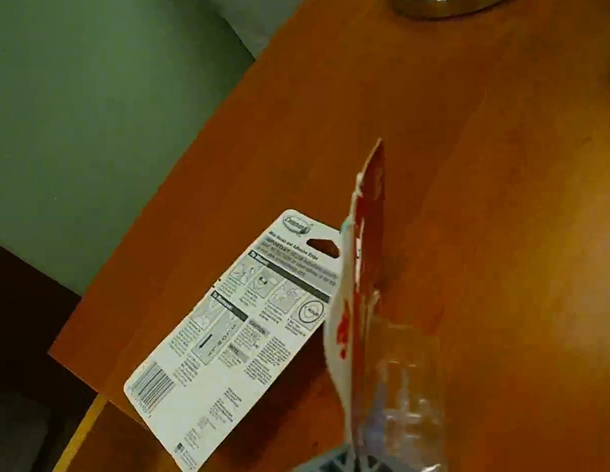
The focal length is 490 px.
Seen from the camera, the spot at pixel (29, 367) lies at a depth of 74 centimetres.
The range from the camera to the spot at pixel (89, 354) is 39 centimetres.
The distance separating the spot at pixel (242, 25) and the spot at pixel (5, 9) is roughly 40 centimetres.
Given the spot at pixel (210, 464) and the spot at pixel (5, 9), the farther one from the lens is the spot at pixel (5, 9).
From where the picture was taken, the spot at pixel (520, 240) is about 28 centimetres away.
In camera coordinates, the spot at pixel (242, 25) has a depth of 93 centimetres.
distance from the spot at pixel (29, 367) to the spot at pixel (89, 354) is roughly 45 centimetres
